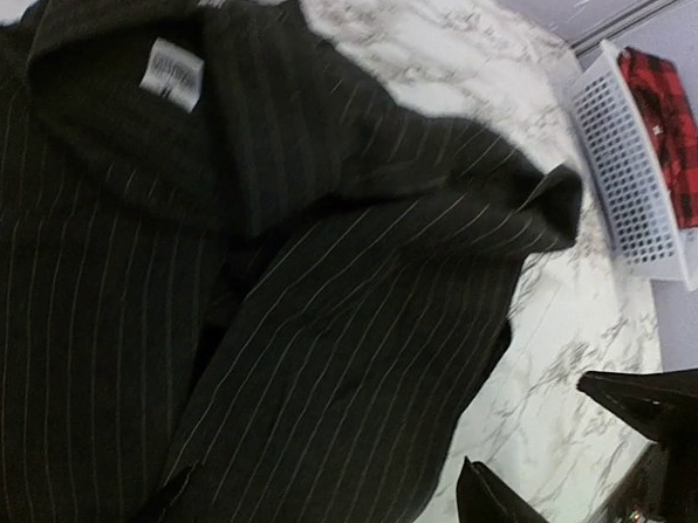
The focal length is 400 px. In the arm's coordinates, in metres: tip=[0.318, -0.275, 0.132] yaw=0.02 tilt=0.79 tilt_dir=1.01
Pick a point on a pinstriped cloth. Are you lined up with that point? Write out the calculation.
Pinstriped cloth: at (227, 324)
Where the gripper would land if it went straight down: (242, 434)
Gap right in the image ≈ -0.008 m
Gap up in the image ≈ 0.050 m
Image right, in the arm's axes = (cos(yaw), sin(yaw)) = (cos(0.02), sin(0.02)) = (1.000, 0.020)
Image up, in the arm's axes = (-sin(yaw), cos(yaw)) = (-0.020, 1.000)
Move = gap right · image right + gap up · image up = -0.008 · (1.000, 0.020) + 0.050 · (-0.020, 1.000) = (-0.009, 0.050) m
Target = tip + move = (0.318, -0.275) + (-0.009, 0.050) = (0.309, -0.225) m
Distance to move = √((-0.009)² + 0.050²) = 0.051 m
Lined up (within 0.02 m)? 0.051 ≥ 0.02, so no
